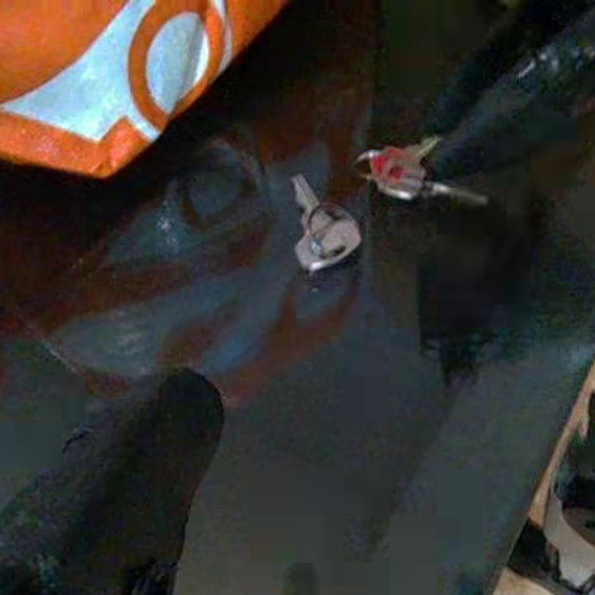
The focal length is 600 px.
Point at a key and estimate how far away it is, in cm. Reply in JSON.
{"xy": [331, 238], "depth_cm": 26.2}
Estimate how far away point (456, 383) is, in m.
0.233
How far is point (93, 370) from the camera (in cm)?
24.4
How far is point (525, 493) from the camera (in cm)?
21.5
